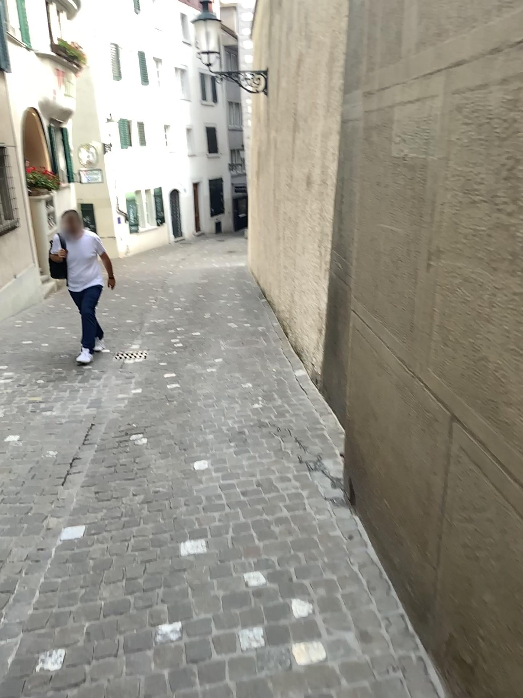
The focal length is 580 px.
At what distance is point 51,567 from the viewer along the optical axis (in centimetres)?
249

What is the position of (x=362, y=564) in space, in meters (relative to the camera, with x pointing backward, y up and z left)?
(-2.33, -0.90, -0.41)

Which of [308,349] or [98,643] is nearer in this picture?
[98,643]

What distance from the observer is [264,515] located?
2.76m

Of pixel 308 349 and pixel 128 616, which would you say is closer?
pixel 128 616

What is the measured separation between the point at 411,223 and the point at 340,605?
1.38 m

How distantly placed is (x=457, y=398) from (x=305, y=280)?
11.1 feet

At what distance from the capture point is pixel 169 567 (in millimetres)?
2422

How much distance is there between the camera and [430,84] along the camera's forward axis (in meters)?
1.64

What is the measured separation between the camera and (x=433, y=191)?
1652mm

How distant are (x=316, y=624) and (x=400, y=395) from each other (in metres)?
0.86

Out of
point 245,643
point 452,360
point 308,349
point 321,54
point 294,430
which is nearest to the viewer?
point 452,360

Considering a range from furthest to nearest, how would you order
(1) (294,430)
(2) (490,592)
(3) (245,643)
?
1. (1) (294,430)
2. (3) (245,643)
3. (2) (490,592)

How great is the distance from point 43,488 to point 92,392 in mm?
1755

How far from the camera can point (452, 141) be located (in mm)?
1518

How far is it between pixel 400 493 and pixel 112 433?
8.12 ft

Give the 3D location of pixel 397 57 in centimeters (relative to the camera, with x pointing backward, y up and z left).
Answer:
(-190, 93, -45)

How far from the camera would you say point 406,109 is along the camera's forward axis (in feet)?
6.04

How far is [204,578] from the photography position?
7.63 ft

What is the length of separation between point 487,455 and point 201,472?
84.4 inches

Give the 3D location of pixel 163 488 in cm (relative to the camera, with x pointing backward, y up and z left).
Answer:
(-313, -79, 52)

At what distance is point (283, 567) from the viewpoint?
236cm

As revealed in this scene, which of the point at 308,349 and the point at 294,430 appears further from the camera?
the point at 308,349
